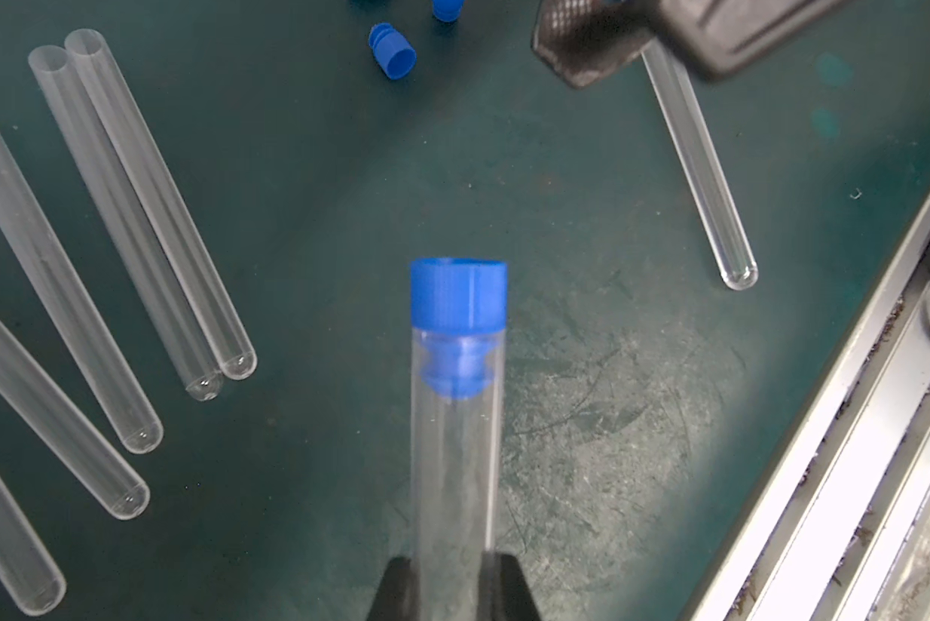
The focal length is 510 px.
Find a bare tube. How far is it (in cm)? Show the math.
Position in the image: (98, 162)
Endpoints: (41, 47), (211, 397)
Size in pixels = √((211 - 41)² + (397 - 47)²) = 389 px
Real size ≈ 15.8 cm
Distance from the camera = focal length · real size / size in pixels = 510 · 15.8 / 389 = 20.7 cm
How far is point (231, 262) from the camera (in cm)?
20.5
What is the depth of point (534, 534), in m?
0.199
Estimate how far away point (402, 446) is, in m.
0.199
